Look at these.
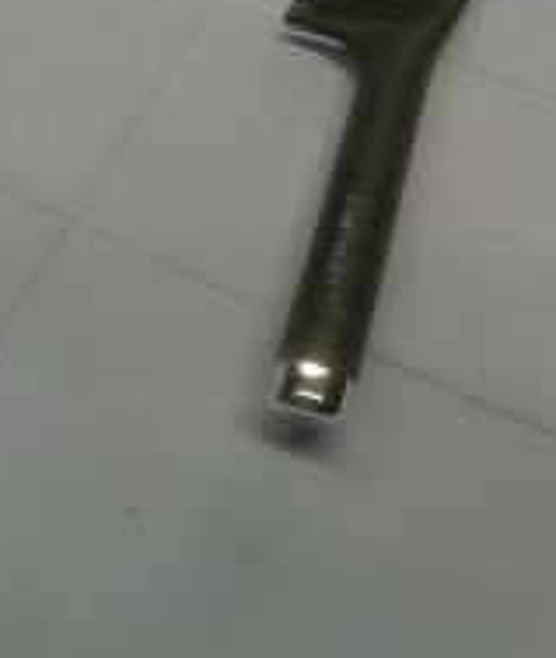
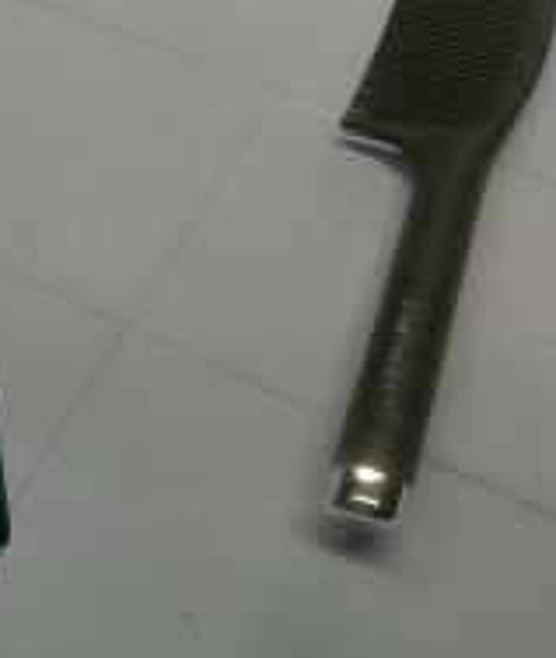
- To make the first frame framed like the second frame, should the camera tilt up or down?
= up
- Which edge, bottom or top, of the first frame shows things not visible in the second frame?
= bottom
